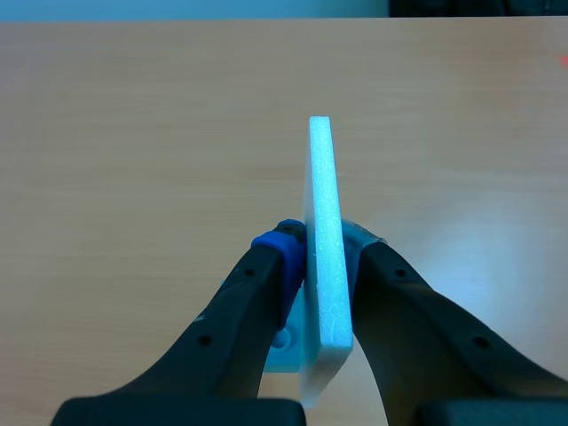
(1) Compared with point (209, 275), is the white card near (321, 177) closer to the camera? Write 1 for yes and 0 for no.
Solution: 1
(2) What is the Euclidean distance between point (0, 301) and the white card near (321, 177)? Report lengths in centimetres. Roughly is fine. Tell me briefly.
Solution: Somewhere around 22 cm.
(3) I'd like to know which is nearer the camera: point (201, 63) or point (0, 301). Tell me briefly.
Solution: I'd say point (0, 301).
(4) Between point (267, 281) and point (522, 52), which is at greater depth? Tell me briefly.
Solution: Point (522, 52) lies farther out.
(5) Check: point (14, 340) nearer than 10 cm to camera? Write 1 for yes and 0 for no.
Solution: 0
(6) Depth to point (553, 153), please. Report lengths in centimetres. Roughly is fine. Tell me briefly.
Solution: Depth: 27 cm.
